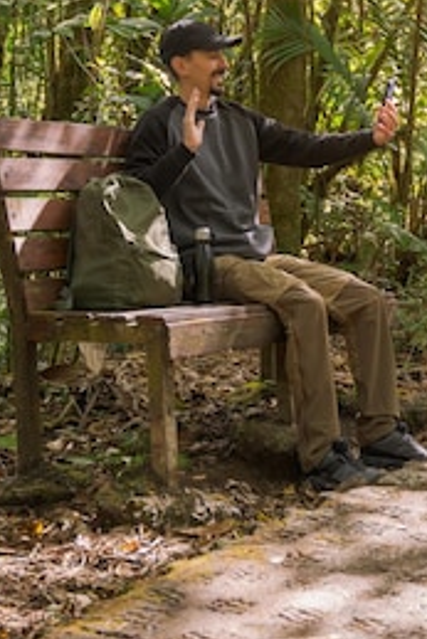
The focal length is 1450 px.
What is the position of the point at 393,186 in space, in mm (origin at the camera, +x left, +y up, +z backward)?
(-996, 736, -7962)

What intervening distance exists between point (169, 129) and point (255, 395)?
123 centimetres

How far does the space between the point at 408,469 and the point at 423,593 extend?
1377 mm

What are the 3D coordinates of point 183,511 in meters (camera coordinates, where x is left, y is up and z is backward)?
(0.09, -0.56, -4.28)

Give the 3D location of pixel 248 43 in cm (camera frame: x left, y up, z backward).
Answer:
(-19, 149, -773)

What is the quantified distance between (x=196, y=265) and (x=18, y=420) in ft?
2.66

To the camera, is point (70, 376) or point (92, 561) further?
point (70, 376)

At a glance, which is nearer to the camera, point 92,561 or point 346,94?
point 92,561

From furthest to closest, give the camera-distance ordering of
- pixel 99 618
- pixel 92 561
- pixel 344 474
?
pixel 344 474 → pixel 92 561 → pixel 99 618

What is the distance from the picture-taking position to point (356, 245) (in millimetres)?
7560

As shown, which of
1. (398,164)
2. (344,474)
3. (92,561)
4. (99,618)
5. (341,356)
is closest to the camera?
(99,618)

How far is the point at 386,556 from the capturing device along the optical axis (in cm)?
385

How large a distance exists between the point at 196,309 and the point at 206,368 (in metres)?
1.69

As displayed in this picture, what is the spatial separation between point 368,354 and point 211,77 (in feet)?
3.68

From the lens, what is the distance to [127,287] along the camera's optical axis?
4.67 m

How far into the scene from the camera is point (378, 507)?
14.3 feet

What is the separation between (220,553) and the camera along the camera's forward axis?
3.84 m

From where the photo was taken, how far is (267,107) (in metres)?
6.32

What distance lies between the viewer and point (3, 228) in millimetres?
4585

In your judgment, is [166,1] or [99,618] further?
[166,1]

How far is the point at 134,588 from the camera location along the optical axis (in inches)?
140

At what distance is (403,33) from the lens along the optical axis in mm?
7488

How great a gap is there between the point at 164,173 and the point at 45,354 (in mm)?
1424
